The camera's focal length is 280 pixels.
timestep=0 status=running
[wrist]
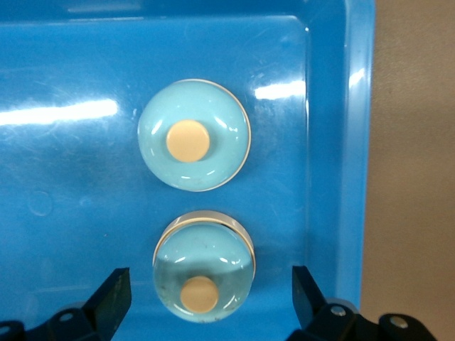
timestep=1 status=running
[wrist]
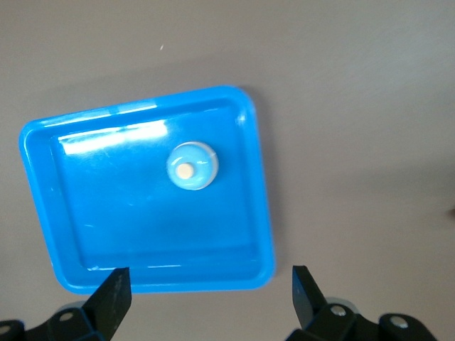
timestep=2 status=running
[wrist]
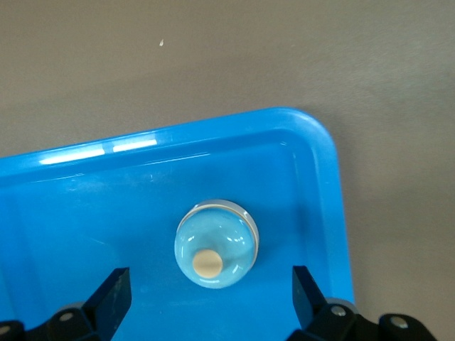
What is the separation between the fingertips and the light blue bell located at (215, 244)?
2.3 centimetres
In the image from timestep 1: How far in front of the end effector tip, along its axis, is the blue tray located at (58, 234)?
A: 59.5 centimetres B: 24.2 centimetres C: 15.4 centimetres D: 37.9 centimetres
B
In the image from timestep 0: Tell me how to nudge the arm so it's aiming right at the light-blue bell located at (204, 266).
Left 0.2 centimetres, then up 1.1 centimetres
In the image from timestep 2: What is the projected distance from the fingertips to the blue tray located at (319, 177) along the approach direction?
1.6 centimetres
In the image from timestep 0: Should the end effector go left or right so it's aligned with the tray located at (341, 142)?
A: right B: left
A
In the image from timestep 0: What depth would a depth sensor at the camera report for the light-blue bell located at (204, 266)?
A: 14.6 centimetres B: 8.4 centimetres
A
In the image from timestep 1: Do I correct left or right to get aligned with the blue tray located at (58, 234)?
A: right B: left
B
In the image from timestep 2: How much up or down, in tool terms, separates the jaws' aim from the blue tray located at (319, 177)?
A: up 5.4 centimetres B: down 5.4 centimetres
A
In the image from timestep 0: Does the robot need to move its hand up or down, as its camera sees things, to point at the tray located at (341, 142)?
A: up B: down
A
